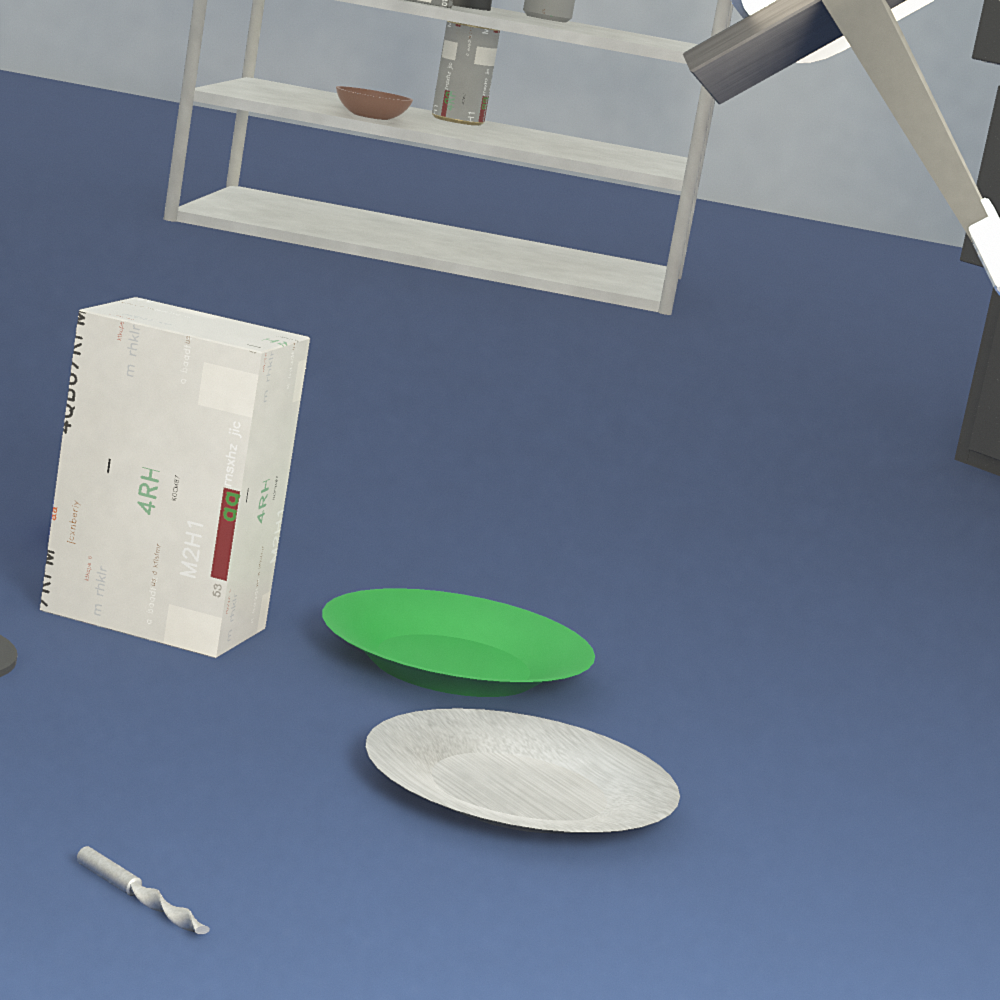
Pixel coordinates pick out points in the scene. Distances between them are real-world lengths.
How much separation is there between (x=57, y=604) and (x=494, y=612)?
0.822 ft

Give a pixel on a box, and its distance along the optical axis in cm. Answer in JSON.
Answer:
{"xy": [173, 474], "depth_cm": 121.0}

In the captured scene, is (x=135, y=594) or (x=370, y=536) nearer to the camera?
(x=135, y=594)

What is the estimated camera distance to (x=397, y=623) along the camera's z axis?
1.309m

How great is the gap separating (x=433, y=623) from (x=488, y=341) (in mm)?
990

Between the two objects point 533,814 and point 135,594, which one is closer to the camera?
point 533,814

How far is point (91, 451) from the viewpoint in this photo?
4.007 ft

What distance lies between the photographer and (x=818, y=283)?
10.370 ft

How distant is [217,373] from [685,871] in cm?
35.6

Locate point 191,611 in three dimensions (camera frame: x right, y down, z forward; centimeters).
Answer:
(-16.2, 5.9, 122.1)

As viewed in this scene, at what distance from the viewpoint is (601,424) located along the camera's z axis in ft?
6.520

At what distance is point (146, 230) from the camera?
2.594 meters

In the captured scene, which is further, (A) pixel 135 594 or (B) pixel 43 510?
(B) pixel 43 510

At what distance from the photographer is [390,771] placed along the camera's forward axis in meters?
1.069

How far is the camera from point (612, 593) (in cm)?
147.7

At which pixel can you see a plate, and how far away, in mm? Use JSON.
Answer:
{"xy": [457, 641], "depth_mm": 1310}

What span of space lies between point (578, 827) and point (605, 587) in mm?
456

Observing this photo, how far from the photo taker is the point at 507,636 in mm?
1317

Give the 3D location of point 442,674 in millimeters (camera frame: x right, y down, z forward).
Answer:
(-30, 90, 1201)
